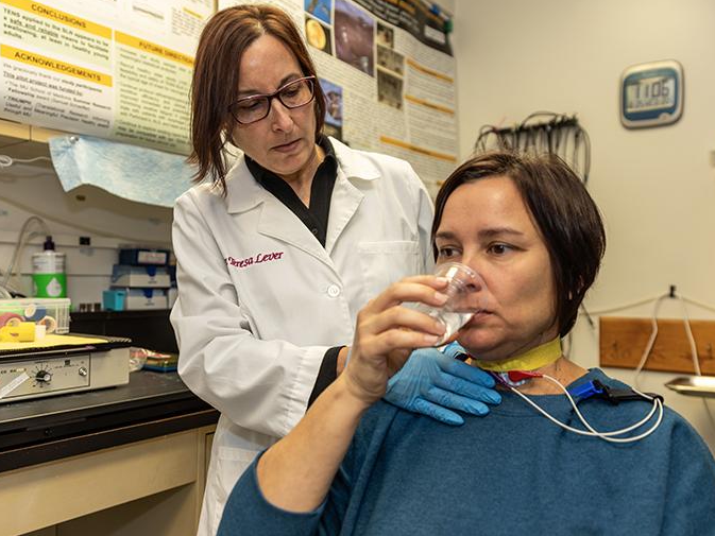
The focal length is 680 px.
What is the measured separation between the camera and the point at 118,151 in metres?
1.95

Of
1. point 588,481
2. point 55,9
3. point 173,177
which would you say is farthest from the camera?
point 173,177

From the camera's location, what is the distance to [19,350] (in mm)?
1490

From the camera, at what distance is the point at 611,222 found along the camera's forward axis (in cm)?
291

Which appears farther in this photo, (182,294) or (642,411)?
(182,294)

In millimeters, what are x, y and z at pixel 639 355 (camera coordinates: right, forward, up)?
(1187, 2818, -367)

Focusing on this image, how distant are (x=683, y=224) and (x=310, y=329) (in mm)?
1972

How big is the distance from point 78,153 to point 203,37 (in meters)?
0.68

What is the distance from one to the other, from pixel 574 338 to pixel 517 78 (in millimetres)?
1238

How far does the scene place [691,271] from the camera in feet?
8.91

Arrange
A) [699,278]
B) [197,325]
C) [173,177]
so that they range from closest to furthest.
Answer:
[197,325] → [173,177] → [699,278]

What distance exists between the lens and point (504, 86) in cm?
320

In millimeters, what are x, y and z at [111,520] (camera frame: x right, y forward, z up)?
(-711, 1983, -730)

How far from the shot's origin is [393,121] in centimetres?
288

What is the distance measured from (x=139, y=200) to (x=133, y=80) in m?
0.34

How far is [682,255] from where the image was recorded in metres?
2.73

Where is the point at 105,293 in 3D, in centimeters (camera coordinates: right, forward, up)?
(-83, 226, -8)

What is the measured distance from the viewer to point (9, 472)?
134 cm

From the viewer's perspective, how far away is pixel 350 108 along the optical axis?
2.65 meters

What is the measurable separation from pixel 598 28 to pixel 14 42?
2.32 metres

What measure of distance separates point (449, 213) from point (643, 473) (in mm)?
457

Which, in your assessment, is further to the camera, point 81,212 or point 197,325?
point 81,212
